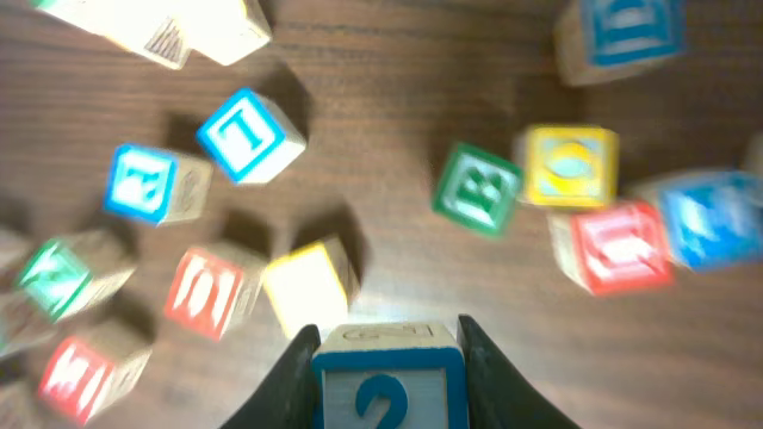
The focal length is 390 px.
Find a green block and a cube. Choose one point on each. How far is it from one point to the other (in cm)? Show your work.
Green block: pixel (481, 180), depth ~ 15.5 cm
Cube: pixel (160, 179), depth ~ 17.4 cm
Gap across the image ~ 14.0 cm
Depth gap = 17.4 - 15.5 = 1.9 cm
Distance = sqrt(gap across the image**2 + depth gap**2) = sqrt(14.0**2 + 1.9**2) = 14.1 cm
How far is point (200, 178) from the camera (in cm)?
19.4
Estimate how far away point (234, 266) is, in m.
0.180
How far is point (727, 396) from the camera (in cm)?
17.7
